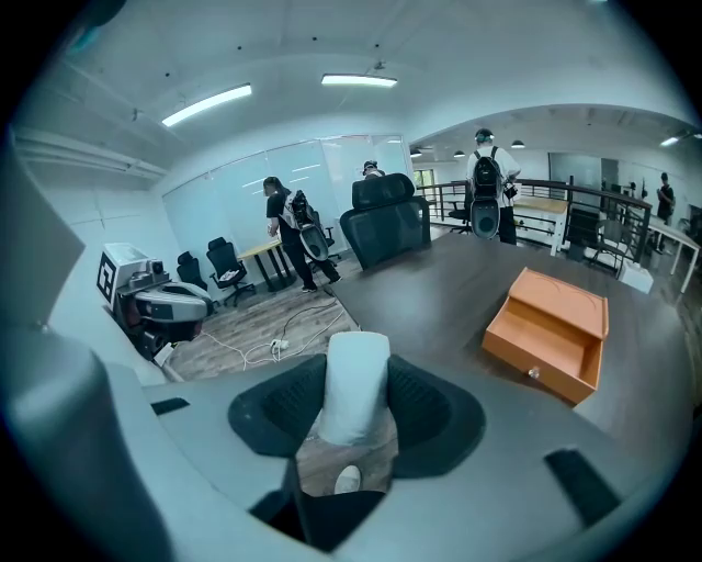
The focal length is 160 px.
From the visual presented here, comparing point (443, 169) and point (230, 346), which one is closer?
point (230, 346)

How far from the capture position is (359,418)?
0.314 ft

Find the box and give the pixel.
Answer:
(553, 328)

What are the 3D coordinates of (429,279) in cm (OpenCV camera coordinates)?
(27.2, 0.6, 56.5)

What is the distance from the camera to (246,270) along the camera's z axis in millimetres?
2826

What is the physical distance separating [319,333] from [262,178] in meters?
2.94

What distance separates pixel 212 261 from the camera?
247.7 cm

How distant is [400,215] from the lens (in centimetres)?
86.9

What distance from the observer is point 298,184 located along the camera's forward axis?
2911 millimetres

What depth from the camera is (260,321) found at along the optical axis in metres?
1.97

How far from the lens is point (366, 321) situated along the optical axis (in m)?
0.47

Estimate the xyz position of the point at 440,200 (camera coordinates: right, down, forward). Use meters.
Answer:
(2.113, -1.894, 3.568)

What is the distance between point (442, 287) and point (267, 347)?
5.634ft

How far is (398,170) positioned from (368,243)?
3871 mm

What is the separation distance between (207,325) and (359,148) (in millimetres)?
4511

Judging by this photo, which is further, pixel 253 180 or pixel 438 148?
pixel 438 148

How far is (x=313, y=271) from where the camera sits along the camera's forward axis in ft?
10.03

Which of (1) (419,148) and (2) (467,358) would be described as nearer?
(2) (467,358)
